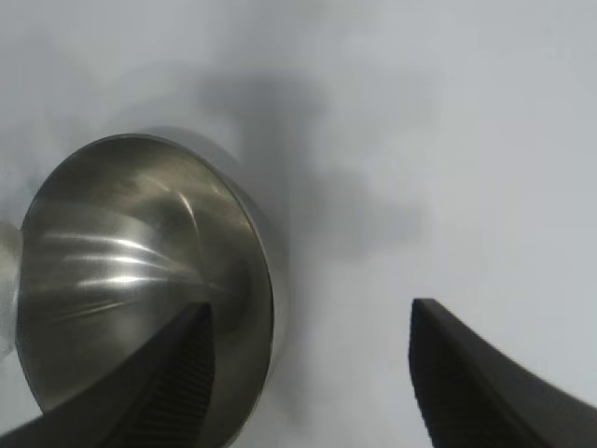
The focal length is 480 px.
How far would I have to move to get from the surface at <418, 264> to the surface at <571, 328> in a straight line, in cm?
8.8
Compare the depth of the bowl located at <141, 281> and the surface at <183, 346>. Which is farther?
bowl located at <141, 281>
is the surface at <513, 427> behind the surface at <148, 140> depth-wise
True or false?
False
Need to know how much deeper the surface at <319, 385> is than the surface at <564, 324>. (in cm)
4.5
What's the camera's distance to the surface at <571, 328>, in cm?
26.7
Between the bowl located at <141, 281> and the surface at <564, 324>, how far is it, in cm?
27.5
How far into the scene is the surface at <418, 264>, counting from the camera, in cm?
29.9
